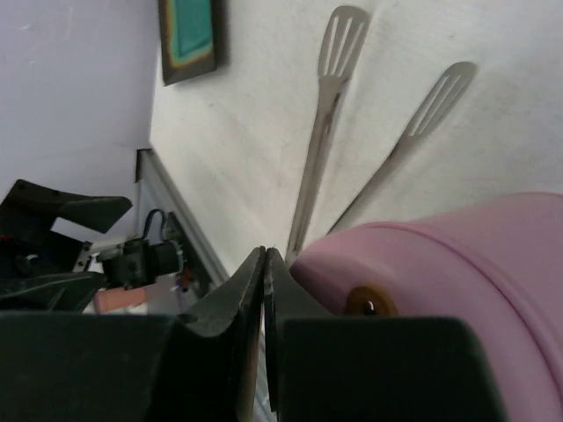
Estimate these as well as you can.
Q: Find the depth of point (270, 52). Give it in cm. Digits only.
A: 39.1
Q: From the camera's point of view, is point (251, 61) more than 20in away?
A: No
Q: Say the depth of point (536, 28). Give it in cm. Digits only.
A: 19.5
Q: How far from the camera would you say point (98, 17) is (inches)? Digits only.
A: 24.8
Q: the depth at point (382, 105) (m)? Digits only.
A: 0.283
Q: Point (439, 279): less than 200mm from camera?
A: Yes
